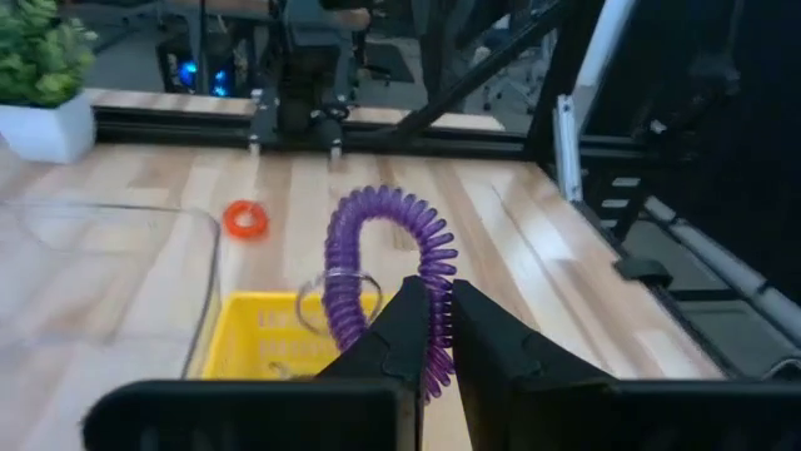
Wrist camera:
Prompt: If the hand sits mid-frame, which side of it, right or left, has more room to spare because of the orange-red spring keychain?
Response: Right.

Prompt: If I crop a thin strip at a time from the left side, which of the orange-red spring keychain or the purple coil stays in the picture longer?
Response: The purple coil.

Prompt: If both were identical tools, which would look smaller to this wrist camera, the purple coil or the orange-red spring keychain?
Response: The orange-red spring keychain.

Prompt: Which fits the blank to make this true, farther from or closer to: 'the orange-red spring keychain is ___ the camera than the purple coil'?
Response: Farther from.

